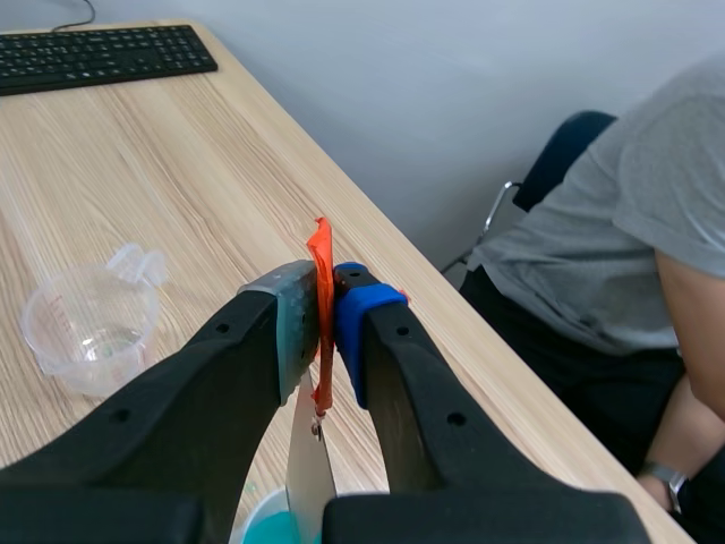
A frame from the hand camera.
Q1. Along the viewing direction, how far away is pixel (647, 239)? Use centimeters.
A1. Close to 52 centimeters.

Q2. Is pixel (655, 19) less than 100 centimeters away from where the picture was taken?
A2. yep

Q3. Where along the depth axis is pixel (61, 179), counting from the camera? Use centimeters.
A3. It's roughly 51 centimeters from the lens.

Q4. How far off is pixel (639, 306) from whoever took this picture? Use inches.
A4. Roughly 25 inches.

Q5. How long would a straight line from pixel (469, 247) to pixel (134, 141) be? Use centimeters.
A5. Somewhere around 86 centimeters.

